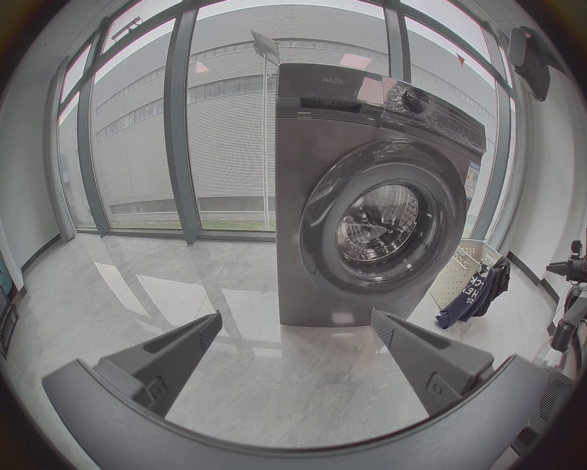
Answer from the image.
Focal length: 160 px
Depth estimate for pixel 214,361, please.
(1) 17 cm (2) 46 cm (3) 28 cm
2
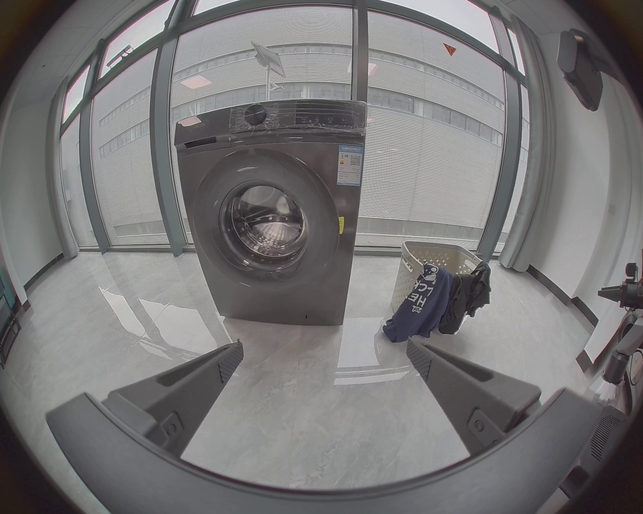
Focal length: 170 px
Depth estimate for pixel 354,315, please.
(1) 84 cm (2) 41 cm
1
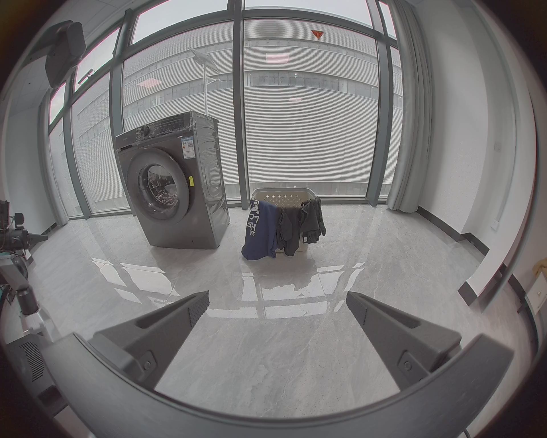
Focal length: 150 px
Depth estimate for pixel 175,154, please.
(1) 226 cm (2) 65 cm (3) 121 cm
2
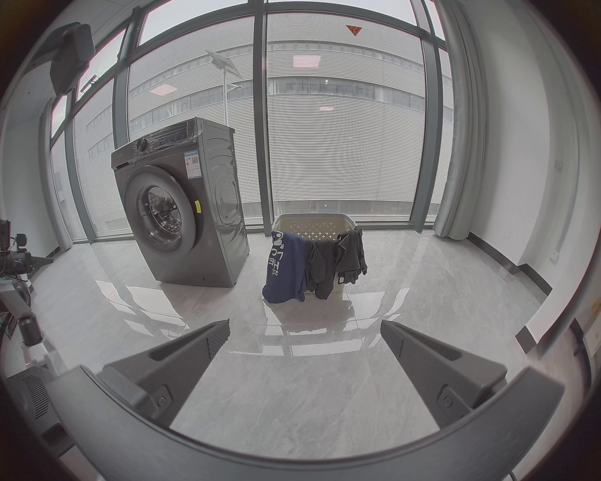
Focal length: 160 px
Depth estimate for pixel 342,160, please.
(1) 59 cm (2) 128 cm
2
